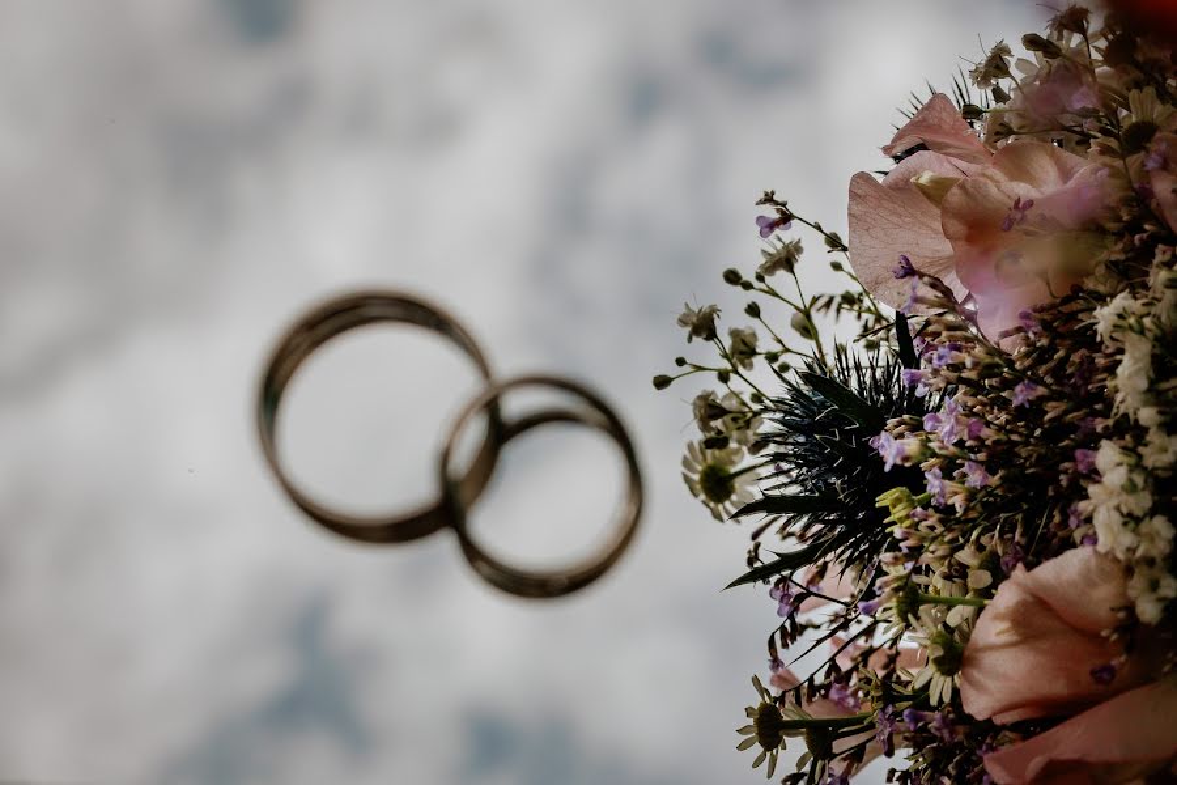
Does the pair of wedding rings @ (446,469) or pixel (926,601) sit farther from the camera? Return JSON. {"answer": "pair of wedding rings @ (446,469)"}
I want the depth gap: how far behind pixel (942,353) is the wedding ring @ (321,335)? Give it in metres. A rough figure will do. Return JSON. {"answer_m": 0.05}
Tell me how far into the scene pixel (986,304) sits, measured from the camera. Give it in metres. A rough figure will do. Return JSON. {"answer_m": 0.11}
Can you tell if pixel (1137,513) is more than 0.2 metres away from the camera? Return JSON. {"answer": false}
